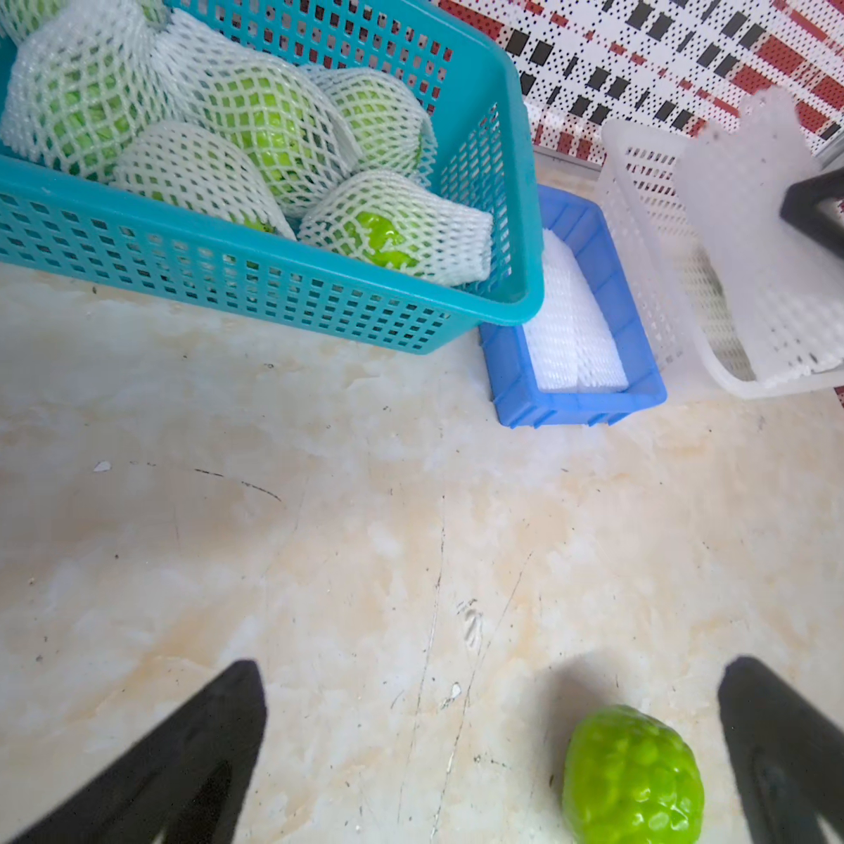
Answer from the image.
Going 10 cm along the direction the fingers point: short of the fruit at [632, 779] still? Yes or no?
No
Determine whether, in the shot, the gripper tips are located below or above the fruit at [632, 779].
In the shot, the gripper tips are above the fruit at [632, 779].
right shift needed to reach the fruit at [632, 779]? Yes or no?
Yes
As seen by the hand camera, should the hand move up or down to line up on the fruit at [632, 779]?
Head down to aim at the fruit at [632, 779].
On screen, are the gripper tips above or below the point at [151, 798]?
The gripper tips appear above the point at [151, 798] in the shot.
